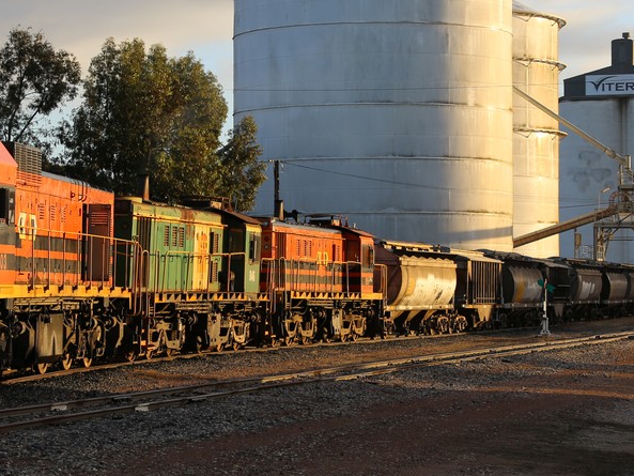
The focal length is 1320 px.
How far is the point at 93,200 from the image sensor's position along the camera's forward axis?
2955 centimetres

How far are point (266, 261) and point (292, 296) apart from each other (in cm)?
265

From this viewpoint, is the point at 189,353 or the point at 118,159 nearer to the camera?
the point at 189,353

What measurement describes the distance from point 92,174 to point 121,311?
99.6 ft

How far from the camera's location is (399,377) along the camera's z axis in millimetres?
29025

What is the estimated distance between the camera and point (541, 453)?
1851 centimetres

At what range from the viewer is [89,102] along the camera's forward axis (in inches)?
2415

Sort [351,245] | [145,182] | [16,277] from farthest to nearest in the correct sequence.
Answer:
[351,245], [145,182], [16,277]

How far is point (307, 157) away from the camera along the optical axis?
73978 millimetres

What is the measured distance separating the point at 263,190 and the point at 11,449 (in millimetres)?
59120

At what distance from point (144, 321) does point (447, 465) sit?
54.1ft

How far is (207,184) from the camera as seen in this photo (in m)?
58.1

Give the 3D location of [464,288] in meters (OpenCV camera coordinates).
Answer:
(6.59, 2.23, 59.77)

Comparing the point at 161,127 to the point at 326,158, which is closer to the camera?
the point at 161,127

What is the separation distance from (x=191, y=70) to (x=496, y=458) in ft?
163

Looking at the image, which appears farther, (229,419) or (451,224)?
(451,224)

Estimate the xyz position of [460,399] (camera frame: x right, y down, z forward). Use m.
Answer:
(2.63, 2.96, 24.63)

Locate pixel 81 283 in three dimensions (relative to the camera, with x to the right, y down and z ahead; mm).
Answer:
(-4966, 970, 27856)

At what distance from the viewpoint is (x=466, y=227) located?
246 feet

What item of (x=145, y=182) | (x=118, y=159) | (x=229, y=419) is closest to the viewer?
(x=229, y=419)

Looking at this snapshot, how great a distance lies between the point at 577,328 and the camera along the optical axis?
6280cm

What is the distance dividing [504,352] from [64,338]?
1529cm

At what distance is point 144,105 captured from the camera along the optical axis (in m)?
60.0
